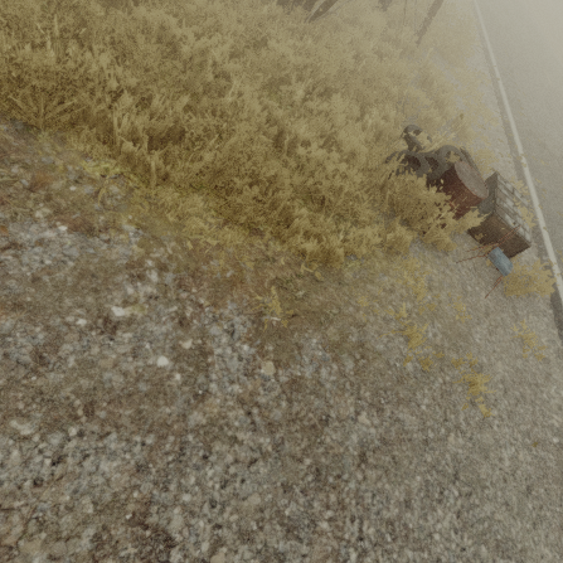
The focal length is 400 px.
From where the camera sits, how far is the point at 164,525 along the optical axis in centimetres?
261

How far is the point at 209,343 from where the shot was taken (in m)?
3.28

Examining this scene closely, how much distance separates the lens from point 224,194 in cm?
386

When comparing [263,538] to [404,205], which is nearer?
[263,538]

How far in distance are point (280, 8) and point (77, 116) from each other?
12.4 feet

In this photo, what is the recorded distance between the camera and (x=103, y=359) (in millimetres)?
2883

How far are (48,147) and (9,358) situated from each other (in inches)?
68.5

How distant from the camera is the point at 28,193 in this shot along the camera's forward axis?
3183 millimetres

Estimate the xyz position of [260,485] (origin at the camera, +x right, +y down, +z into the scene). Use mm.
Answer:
(-129, 1413, 2940)

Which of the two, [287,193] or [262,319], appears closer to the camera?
[262,319]

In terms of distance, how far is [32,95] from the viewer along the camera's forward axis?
340 cm

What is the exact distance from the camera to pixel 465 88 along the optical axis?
8610 mm

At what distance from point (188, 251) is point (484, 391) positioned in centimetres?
340

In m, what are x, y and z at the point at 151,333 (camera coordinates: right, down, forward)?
(-0.93, 0.37, 3.11)

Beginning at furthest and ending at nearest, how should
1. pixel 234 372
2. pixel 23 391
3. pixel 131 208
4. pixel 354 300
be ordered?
pixel 354 300, pixel 131 208, pixel 234 372, pixel 23 391

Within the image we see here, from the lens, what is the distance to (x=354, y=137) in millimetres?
4521

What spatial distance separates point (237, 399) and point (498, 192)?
5.01 m

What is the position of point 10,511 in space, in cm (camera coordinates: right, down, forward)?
(-138, 118, 234)

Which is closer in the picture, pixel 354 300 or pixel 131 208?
pixel 131 208

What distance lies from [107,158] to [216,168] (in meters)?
0.90

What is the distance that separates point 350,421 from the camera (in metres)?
3.36

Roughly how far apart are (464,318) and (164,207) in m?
3.51

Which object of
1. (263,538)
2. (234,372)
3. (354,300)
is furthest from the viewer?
(354,300)
